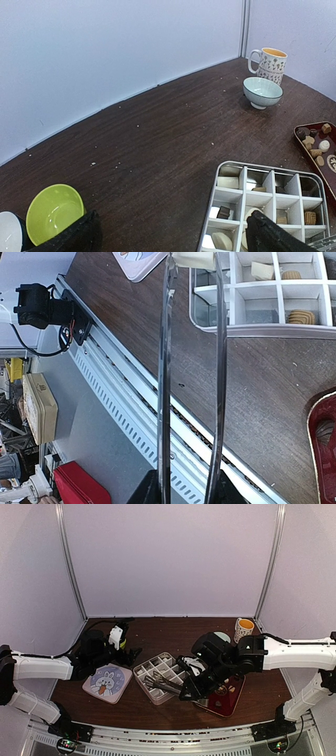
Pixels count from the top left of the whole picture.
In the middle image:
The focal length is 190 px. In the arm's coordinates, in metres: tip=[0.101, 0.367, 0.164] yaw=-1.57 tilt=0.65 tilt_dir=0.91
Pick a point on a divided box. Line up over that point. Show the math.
Divided box: pixel (271, 328)
Going straight down, the gripper lands at: (249, 415)
Gap right in the image ~ 0.031 m
Gap up in the image ~ 0.094 m
Image right, in the arm's axes = (cos(yaw), sin(yaw)) = (cos(-1.57), sin(-1.57)) = (0.001, -1.000)
Image up, in the arm's axes = (-sin(yaw), cos(yaw)) = (1.000, 0.001)
Move = gap right * image right + gap up * image up = 0.031 * (0.001, -1.000) + 0.094 * (1.000, 0.001) = (0.094, -0.031) m
New position = tip + move = (0.101, 0.367) + (0.094, -0.031) = (0.195, 0.336) m
Distance to move = sqrt(0.094**2 + (-0.031)**2) = 0.099 m
Lined up already (within 0.02 m)? 0.099 >= 0.02, so no
